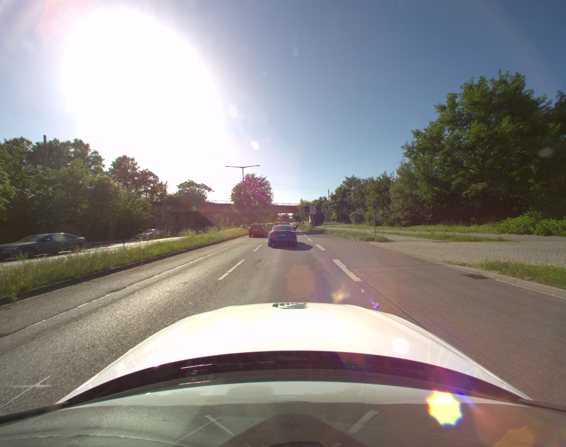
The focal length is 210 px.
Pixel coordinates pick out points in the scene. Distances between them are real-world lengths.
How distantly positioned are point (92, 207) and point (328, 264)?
1305 inches

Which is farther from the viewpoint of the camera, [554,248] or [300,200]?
[300,200]

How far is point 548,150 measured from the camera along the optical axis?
1498 centimetres

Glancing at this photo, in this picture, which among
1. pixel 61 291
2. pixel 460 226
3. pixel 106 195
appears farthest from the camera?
pixel 106 195

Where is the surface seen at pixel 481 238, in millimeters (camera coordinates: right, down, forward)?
(10789, 881, 11755)

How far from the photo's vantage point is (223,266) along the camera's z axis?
7.56 metres

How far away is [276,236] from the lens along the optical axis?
12.6m

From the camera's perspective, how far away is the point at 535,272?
515 centimetres

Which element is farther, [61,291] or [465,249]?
[465,249]

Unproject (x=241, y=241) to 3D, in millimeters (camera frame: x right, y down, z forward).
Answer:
(-4125, 1684, 19217)

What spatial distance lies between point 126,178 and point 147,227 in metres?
29.3

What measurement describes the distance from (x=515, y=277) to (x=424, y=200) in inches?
676

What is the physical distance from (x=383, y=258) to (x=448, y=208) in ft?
51.7

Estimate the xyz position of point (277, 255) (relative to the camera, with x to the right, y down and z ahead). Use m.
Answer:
(-0.46, 1.55, 10.04)

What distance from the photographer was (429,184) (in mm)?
19766

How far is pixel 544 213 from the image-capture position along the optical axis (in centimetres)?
1450

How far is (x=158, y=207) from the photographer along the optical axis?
40.1 metres

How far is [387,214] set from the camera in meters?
26.5

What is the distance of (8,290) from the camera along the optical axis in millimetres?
4561

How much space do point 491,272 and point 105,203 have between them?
3750 cm

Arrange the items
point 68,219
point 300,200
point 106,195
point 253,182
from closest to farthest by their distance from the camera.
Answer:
1. point 68,219
2. point 106,195
3. point 253,182
4. point 300,200

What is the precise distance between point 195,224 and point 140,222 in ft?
82.8

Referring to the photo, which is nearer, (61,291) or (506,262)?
(61,291)
